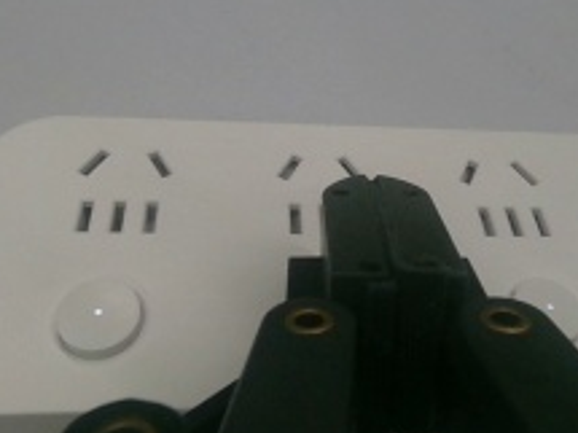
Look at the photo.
In camera coordinates, the power strip at (x=6, y=256) has a depth of 113 mm.
Straight-line distance, the power strip at (x=6, y=256) to the spot at pixel (x=348, y=310): 72 mm.
The camera sees the spot at pixel (x=1, y=289) at a depth of 108 mm.
The estimated depth of the spot at pixel (x=326, y=299) from the camera is 77 mm.
The distance between the lens and the spot at pixel (x=173, y=208) is 123 mm.
From the camera's viewpoint, the closer of the spot at pixel (x=348, y=310) and the spot at pixel (x=393, y=184) is the spot at pixel (x=348, y=310).
The actual distance between the spot at pixel (x=393, y=184) and the spot at pixel (x=420, y=302) is close to 27 mm.
The range from the camera to the spot at pixel (x=420, y=302) is 75 mm.
